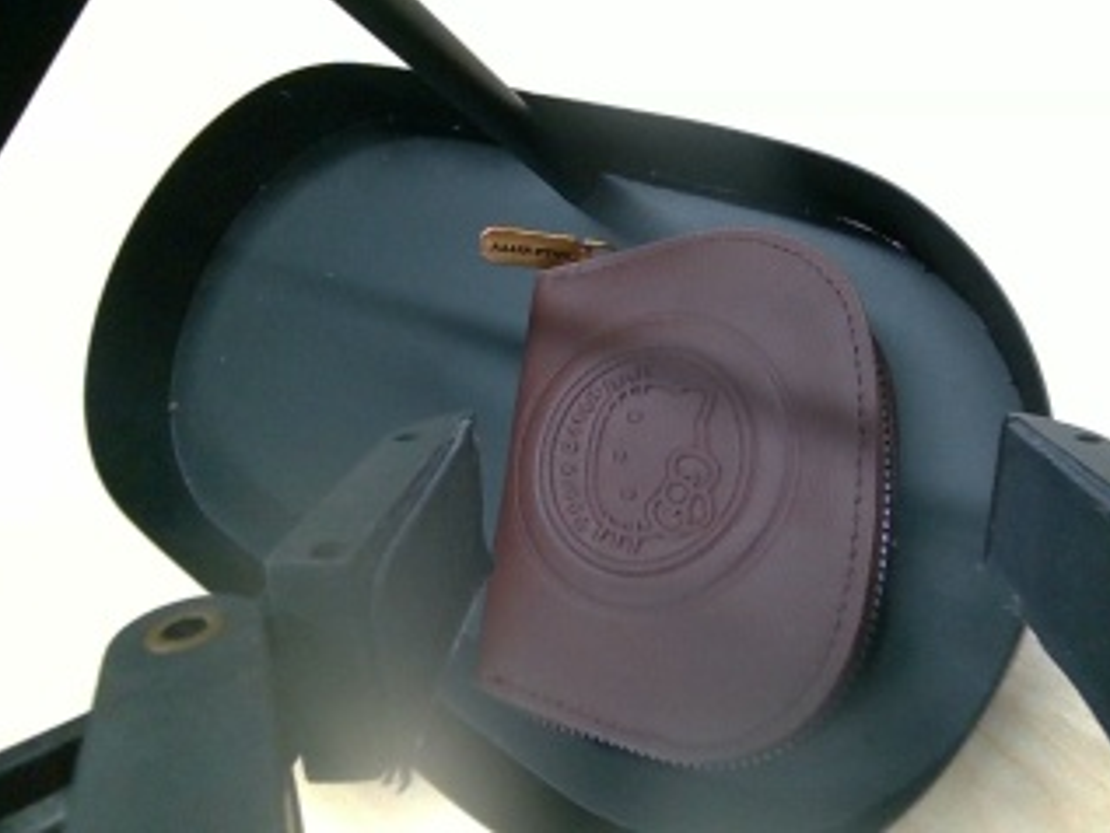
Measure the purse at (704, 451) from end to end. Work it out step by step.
Real span ≈ 10.5 cm
Endpoints: (656, 757), (739, 231)
Span in pixels = √((739 − 656)² + (757 − 231)²) = 533 px
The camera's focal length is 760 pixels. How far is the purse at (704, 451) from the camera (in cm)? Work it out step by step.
Distance = focal length × real span ÷ span in pixels = 760 × 10.5 ÷ 533 = 15.0 cm
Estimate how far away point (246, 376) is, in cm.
25.7
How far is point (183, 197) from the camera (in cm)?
26.4
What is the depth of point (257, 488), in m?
0.240
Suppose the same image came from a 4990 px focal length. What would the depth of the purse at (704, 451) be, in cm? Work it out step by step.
Distance = focal length × real span ÷ span in pixels = 4990 × 10.5 ÷ 533 = 98.3 cm
